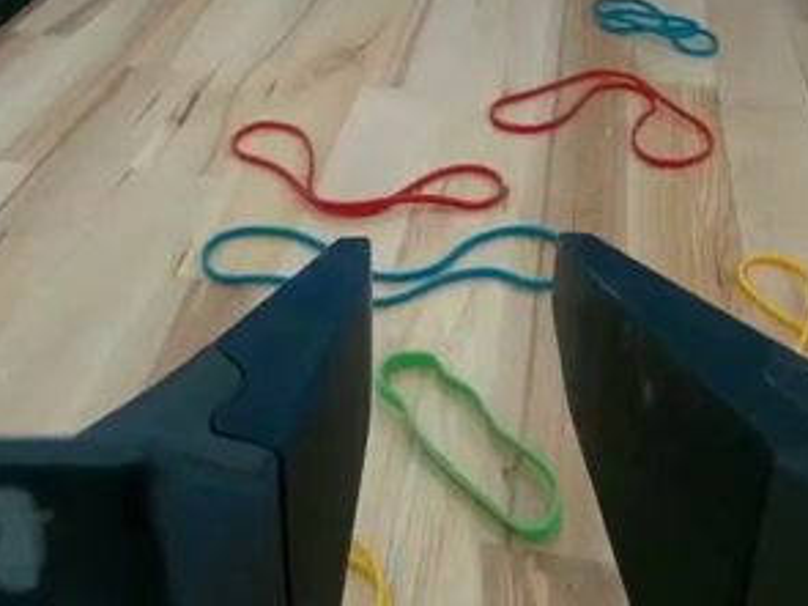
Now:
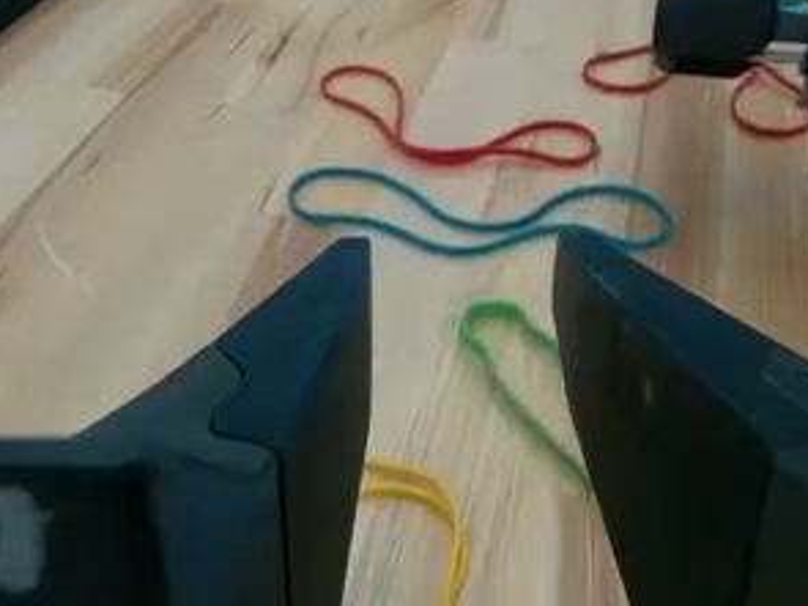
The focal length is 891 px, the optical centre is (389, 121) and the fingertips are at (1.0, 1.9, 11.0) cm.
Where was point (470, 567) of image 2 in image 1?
out of view
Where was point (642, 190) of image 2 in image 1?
[550, 228]
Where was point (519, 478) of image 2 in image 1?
[440, 528]
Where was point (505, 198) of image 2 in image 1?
[417, 246]
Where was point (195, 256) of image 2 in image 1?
[109, 328]
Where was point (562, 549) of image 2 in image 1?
[485, 595]
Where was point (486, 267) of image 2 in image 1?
[400, 317]
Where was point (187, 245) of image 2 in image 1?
[100, 317]
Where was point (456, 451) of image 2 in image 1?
[376, 505]
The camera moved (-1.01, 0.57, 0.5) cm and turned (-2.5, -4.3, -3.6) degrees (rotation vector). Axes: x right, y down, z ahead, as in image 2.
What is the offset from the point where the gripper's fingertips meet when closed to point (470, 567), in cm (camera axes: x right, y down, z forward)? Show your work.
In image 1: out of view, so can't triangulate
Estimated depth ≈ 22.9 cm
Right of the camera = (x - centre x) * depth / focal length = (470 - 389) * 22.9 / 891 = 2.1 cm
Down from the camera = (y - centre y) * depth / focal length = (567 - 121) * 22.9 / 891 = 11.5 cm
Offset = (right, down, depth) - fingertips = (2.1, 11.5, 22.9) - (1.0, 1.9, 11.0) = (1.1, 9.6, 11.9) cm
Would closing now pinch that exact spot? no
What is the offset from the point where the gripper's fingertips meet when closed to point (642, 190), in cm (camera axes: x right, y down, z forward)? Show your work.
In image 1: (550, 228)
Lens distortion: small
Corrected for the turn = (550, 228) rotated by (2.5, 4.3, 3.6) degrees = (613, 202)
Shift in x = 613 - 642 = -29 px
Pixels from centre = 613 - 389 = 224 px
Depth = (focal length * move right - pixels from centre * move ahead) / shift = (891 * (-1.01) - 224 * 0.5) / (-29) = (-899.91 - 112) / (-29) = -1011.91 / (-29) = 34.9 cm
Right of the camera = (x - centre x) * depth / focal length = (642 - 389) * 34.9 / 891 = 9.9 cm
Down from the camera = (y - centre y) * depth / focal length = (190 - 121) * 34.9 / 891 = 2.7 cm
Offset = (right, down, depth) - fingertips = (9.9, 2.7, 34.9) - (1.0, 1.9, 11.0) = (8.9, 0.8, 23.9) cm
Would closing now pinch that exact spot? no
